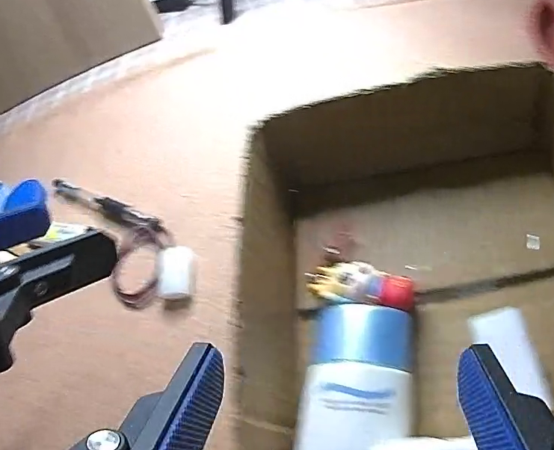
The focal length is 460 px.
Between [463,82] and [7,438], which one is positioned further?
[7,438]

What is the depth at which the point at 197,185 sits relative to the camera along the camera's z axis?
325 millimetres

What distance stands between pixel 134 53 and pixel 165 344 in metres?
0.347

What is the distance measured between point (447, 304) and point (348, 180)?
0.318 feet

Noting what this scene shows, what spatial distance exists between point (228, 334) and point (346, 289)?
8.1cm

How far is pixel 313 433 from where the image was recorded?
17.8 centimetres

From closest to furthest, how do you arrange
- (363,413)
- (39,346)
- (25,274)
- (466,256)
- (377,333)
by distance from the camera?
(25,274) → (363,413) → (377,333) → (466,256) → (39,346)

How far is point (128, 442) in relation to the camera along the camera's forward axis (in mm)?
74

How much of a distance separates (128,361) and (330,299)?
141mm

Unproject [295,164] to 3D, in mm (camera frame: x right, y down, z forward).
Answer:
(10, -35, 264)

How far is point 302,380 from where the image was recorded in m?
0.222

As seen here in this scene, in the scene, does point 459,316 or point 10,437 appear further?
point 10,437

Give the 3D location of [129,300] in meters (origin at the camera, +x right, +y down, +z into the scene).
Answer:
(-0.098, 0.049, 0.293)

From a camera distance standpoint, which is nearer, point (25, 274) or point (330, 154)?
point (25, 274)

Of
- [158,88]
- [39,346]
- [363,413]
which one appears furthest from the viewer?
[158,88]

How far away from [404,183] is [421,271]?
0.057 metres

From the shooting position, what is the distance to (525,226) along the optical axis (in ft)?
0.712

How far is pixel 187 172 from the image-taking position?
336 millimetres

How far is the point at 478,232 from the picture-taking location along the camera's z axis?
8.91 inches

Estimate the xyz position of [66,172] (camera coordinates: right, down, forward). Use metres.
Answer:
(-0.197, -0.049, 0.398)

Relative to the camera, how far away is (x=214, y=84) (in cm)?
38.2

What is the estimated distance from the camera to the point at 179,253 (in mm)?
284

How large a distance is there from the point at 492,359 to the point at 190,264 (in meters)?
0.211
